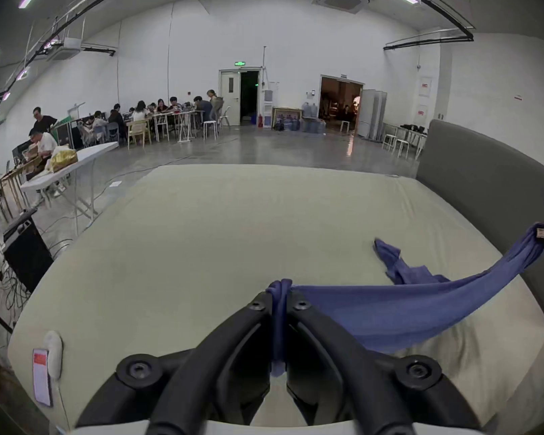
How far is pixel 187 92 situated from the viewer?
5384 millimetres

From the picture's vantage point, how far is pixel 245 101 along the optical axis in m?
6.003

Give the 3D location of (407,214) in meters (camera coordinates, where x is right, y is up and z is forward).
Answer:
(0.649, 0.009, 0.772)

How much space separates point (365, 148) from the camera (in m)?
4.632

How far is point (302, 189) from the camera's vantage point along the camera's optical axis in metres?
0.934

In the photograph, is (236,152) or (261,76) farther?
(261,76)

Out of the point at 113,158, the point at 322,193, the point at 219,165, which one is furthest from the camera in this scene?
the point at 113,158

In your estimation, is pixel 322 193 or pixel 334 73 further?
pixel 334 73

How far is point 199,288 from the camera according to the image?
0.441 meters

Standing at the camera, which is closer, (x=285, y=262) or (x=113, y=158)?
(x=285, y=262)

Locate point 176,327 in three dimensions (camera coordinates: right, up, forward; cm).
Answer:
(-20.9, -24.3, 34.4)

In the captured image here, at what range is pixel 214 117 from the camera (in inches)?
171.96

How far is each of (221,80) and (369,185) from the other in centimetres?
665.6

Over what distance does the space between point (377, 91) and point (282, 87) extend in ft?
10.659

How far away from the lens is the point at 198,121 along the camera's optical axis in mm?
4550

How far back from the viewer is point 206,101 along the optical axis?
13.616 ft

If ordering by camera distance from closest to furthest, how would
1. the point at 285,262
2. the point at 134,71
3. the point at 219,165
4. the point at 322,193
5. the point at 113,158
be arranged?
the point at 285,262
the point at 322,193
the point at 219,165
the point at 113,158
the point at 134,71

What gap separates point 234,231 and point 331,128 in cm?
763.7

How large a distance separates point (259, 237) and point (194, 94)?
7059 millimetres

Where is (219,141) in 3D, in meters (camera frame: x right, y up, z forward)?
(-1.236, 1.760, 4.160)

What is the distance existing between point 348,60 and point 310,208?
287.04 inches

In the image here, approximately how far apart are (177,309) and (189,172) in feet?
2.975

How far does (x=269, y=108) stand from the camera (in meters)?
5.839
